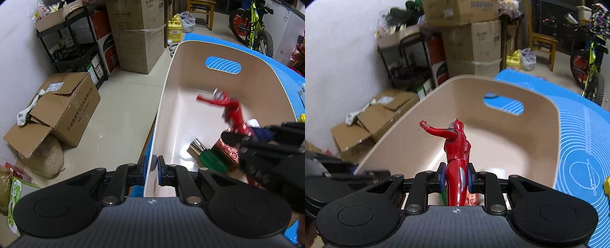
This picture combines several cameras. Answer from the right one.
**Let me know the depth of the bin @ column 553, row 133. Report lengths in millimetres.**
171

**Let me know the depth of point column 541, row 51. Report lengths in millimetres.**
1376

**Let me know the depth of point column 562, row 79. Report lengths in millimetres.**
1287

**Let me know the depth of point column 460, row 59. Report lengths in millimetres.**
851

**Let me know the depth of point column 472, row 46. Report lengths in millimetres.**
726

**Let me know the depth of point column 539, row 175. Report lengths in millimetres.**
170

